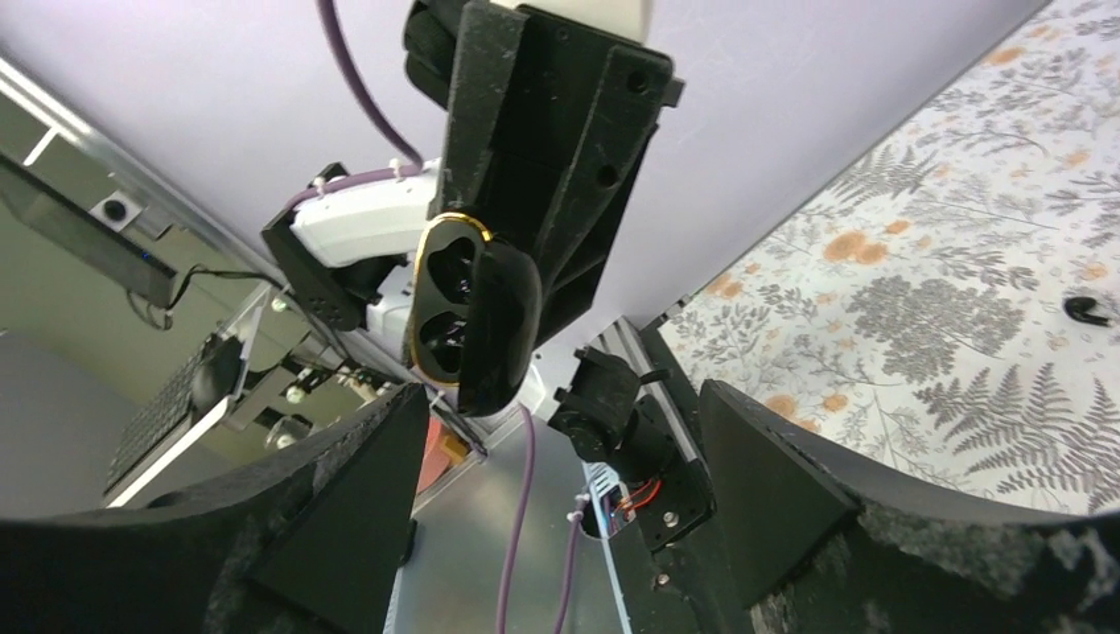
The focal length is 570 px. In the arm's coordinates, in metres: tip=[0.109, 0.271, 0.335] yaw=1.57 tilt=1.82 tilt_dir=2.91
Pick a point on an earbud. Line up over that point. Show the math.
Earbud: pixel (1079, 304)
Spot straight below the gripper: below the image
Error right in the image ~ 0.203 m
Error up in the image ~ 0.234 m
Image right, in the arm's axes = (cos(yaw), sin(yaw)) = (cos(1.57), sin(1.57)) = (0.001, 1.000)
Image up, in the arm's axes = (-sin(yaw), cos(yaw)) = (-1.000, 0.001)
Move = error right * image right + error up * image up = 0.203 * (0.001, 1.000) + 0.234 * (-1.000, 0.001) = (-0.234, 0.203) m
New position = tip + move = (0.109, 0.271) + (-0.234, 0.203) = (-0.125, 0.474) m
Distance to move = sqrt((-0.234)**2 + 0.203**2) = 0.310 m
Lined up to begin with (within 0.02 m)? 0.310 >= 0.02, so no
